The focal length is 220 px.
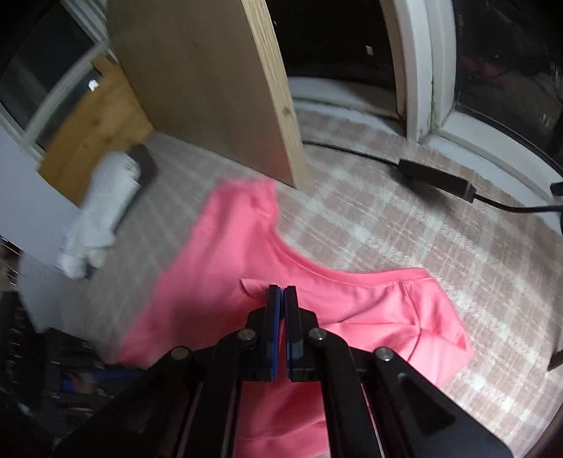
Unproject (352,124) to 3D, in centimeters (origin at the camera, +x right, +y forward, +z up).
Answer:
(7.7, 20.9, 12.3)

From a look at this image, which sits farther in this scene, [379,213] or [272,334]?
[379,213]

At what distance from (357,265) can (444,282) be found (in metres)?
0.06

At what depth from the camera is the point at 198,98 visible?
200 mm

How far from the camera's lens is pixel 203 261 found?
0.18m

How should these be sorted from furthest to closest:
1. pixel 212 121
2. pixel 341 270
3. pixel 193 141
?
1. pixel 193 141
2. pixel 212 121
3. pixel 341 270

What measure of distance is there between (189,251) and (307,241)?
0.11m

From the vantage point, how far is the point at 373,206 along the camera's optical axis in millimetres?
156

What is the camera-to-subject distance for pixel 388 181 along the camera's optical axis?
0.529 ft

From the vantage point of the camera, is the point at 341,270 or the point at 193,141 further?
the point at 193,141

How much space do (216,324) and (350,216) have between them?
133 millimetres

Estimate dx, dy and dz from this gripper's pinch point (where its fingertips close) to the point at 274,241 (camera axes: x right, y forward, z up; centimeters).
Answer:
(-0.7, 4.0, 3.2)

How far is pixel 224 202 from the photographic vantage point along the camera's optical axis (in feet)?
0.67

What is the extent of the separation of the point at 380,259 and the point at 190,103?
0.905 feet

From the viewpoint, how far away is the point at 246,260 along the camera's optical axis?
170 mm

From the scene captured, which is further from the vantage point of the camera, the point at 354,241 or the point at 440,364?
the point at 354,241

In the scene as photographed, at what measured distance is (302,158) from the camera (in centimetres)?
18.0

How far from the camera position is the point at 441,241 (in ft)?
0.41

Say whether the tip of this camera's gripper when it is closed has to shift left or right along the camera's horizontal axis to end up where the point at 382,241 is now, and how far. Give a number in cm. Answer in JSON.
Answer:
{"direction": "right", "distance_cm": 6.9}

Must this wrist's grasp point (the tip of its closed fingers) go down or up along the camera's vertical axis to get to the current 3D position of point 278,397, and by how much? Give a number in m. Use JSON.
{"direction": "down", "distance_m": 0.068}

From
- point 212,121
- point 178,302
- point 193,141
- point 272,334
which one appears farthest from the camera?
point 193,141

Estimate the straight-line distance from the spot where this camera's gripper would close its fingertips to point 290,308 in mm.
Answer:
31

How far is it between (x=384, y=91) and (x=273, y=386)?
314mm

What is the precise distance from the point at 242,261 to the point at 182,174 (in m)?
0.20

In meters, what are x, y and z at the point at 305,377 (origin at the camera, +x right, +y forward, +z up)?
(0.008, 0.064, -0.050)

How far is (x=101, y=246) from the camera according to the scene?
272 millimetres

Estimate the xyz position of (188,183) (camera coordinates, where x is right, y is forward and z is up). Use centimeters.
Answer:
(-12.5, 26.1, 6.9)
